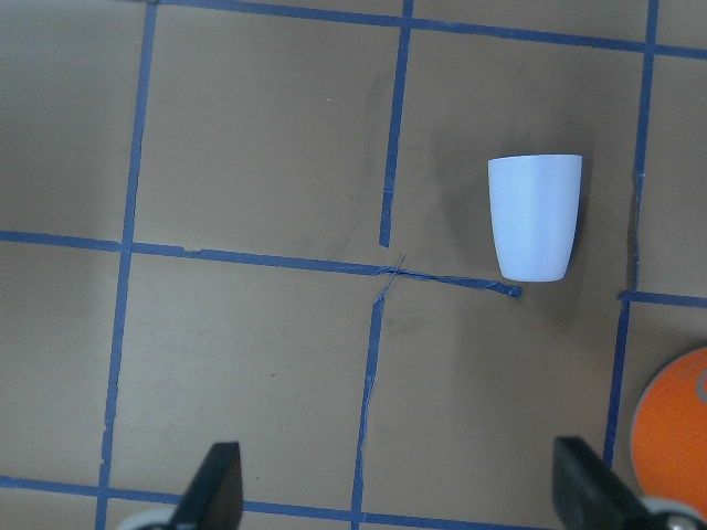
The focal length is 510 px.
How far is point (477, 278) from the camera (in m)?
0.495
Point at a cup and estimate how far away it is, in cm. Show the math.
Location: (534, 188)
Edge pixels: (535, 155), (535, 281)
Size in the image = 281 - 155 = 126 px
Actual size ≈ 10.7 cm
Depth = focal length × actual size / size in the image = 510 × 10.7 / 126 = 43.3 cm
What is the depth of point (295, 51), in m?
0.488
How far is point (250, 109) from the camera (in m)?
0.489
